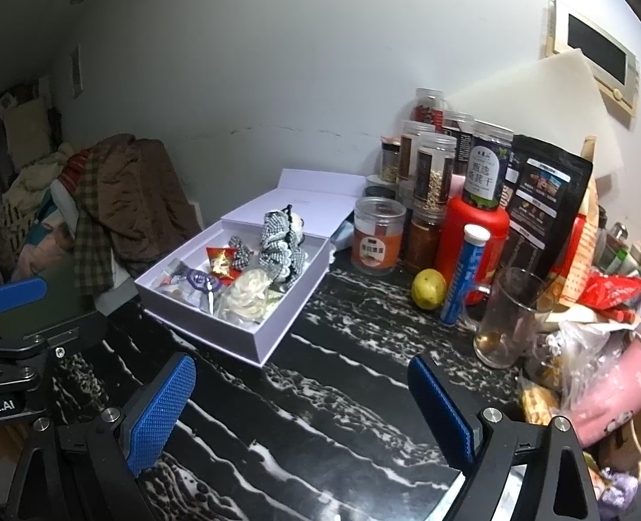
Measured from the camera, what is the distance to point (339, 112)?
23.10 inches

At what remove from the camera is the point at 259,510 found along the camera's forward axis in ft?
0.552

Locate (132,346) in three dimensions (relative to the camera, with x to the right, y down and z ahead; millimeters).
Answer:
(-263, 118, 315)

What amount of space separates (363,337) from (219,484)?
0.247 meters

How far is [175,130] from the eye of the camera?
2.824ft

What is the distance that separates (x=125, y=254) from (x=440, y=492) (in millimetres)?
953

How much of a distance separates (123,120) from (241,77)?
840mm

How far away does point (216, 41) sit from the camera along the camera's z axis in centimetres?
60.7

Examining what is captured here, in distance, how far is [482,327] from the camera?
12.47 inches

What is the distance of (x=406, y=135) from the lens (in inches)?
16.71

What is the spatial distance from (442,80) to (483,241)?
0.373 metres

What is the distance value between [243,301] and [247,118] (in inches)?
23.42

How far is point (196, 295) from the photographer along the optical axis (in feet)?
1.213

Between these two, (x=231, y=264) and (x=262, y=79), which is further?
(x=262, y=79)

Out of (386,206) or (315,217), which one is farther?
(315,217)

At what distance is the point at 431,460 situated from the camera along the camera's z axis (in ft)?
0.688

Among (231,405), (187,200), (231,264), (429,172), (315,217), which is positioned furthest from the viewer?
(187,200)

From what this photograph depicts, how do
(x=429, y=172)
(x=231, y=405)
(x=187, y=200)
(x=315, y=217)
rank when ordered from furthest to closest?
(x=187, y=200) → (x=315, y=217) → (x=429, y=172) → (x=231, y=405)

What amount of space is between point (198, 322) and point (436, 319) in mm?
327

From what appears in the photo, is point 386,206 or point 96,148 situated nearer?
point 386,206

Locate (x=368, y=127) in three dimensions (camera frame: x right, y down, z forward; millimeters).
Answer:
(112, -298, 575)

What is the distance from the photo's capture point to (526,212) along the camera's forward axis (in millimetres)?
331

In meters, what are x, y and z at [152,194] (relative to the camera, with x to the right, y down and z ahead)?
(-0.573, -0.236, 0.821)
